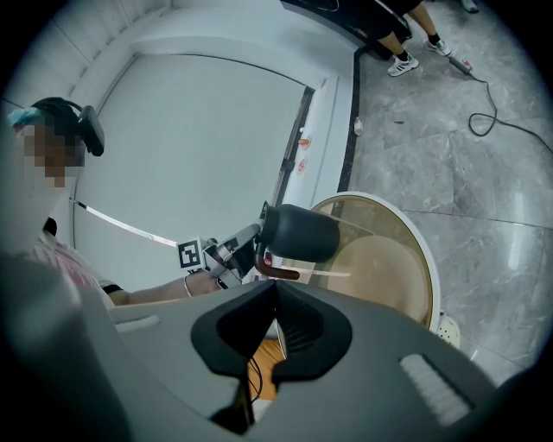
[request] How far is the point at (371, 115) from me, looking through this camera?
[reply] 730 mm
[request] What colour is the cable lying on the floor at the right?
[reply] Black
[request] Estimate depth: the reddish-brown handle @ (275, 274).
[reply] 274 mm
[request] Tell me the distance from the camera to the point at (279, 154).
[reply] 960 mm
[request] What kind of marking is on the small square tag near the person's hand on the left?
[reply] A black-and-white blocky square pattern
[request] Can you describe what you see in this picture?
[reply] Your dark gripper jaws are in the foreground, with a dark cylindrical object and a round, white-rimmed surface beyond them, a person wearing headgear on the left, and another person's legs on a grey tiled floor at the top right.
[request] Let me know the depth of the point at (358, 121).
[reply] 821 mm
